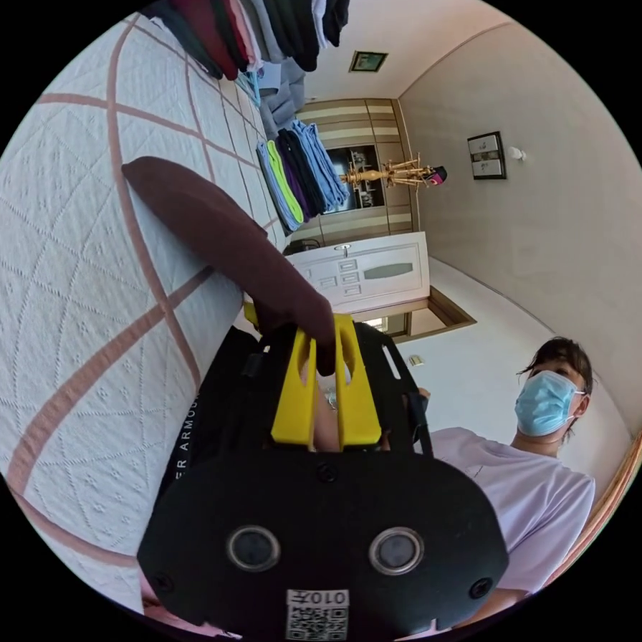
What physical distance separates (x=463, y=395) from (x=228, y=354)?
67.81 inches

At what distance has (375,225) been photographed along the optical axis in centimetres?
405.0

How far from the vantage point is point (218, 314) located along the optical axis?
23.9 centimetres

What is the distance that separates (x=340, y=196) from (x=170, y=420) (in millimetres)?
961

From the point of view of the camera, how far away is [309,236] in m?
4.046

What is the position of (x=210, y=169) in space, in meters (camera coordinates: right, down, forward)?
(-0.186, -0.256, 0.249)

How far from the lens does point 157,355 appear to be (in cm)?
13.6

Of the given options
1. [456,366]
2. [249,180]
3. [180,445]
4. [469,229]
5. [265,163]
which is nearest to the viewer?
[180,445]

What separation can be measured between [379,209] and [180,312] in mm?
4652

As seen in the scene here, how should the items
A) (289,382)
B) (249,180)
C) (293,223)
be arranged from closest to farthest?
1. (289,382)
2. (249,180)
3. (293,223)

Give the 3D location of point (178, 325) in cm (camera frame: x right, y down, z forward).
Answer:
(-13.8, 0.5, 16.7)

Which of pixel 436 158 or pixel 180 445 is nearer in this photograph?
pixel 180 445

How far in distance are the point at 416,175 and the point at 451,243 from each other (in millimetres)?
2171

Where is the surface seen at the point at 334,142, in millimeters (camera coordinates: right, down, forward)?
(298, -3574, 3069)

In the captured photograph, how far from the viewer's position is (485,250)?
7.604 feet

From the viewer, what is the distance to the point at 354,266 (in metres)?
2.630

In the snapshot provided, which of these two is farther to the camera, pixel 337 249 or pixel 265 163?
pixel 337 249

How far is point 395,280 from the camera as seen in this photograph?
273.1 cm

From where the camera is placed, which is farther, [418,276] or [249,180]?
[418,276]

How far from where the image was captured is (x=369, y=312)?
2.995 metres

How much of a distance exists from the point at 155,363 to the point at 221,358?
0.228 m

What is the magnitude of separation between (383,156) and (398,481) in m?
4.851

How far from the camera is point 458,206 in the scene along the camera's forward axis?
2578 mm
